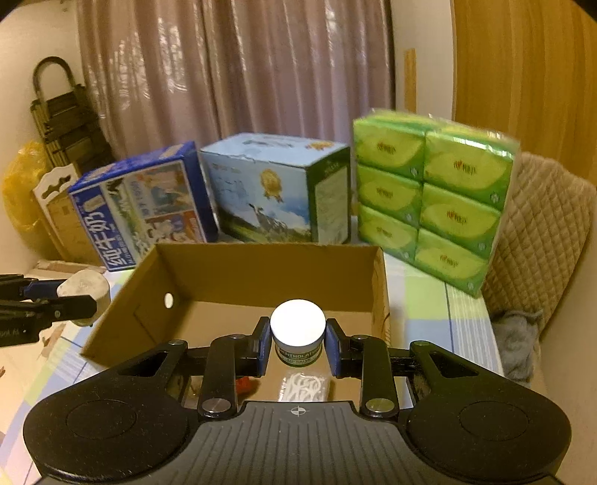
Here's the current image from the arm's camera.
**Question:** To end up at the small white-lidded salve jar, does the grey cloth at (515, 329) have to move farther from the camera or closer to it?
**Answer:** closer

**Question:** If the robot picked up the small white-lidded salve jar, would it need to carry it left or right to reach the grey cloth at (515, 329)?
**Answer:** right

**Question:** Is the small white-lidded salve jar under 6 centimetres wide?
**Answer:** yes

